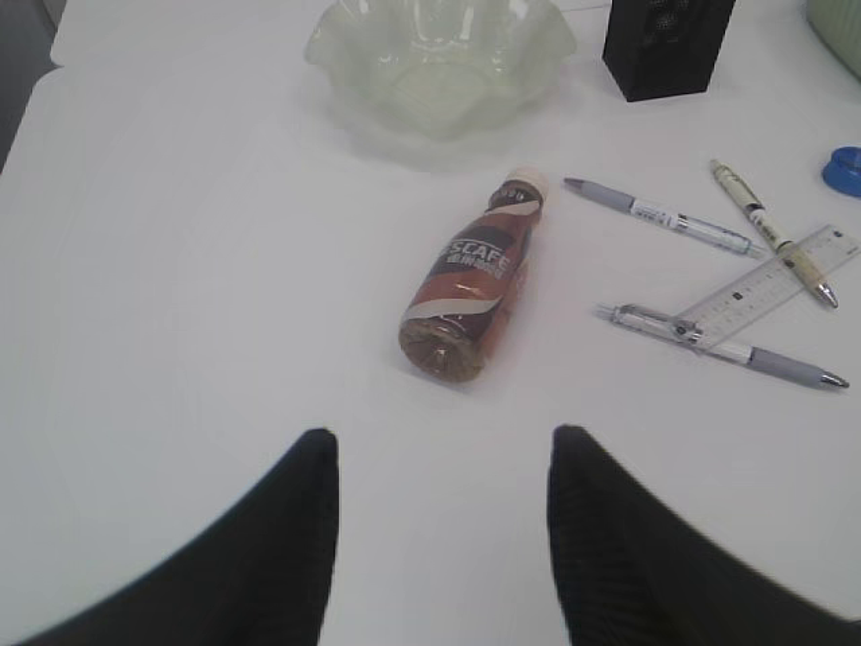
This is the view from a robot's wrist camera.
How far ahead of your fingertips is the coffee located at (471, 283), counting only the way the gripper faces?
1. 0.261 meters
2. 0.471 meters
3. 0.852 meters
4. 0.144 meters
1
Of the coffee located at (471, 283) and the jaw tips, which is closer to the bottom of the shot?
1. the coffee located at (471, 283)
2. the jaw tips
2
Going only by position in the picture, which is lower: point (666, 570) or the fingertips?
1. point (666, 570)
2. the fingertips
1
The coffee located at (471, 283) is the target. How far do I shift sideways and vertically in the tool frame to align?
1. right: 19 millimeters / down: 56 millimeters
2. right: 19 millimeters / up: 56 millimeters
1
